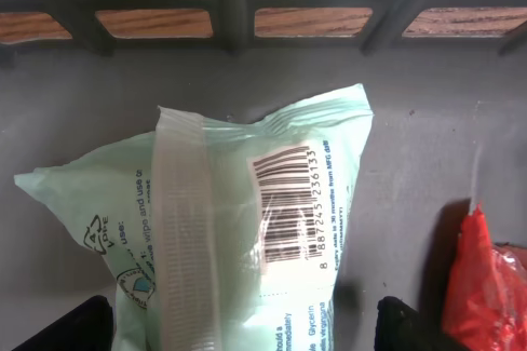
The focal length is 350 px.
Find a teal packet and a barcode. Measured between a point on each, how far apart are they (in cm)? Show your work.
Teal packet: pixel (224, 270), depth ≈ 6.6 cm
Barcode: pixel (282, 169), depth ≈ 6.8 cm
Offset across the image ≈ 2.2 cm
Depth offset = 6.8 − 6.6 = 0.2 cm
Distance = √(offset across the image² + depth offset²) = √(2.2² + 0.2²) = 2.2 cm
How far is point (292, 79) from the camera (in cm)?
9.7
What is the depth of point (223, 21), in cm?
8.0
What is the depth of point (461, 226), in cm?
10.3
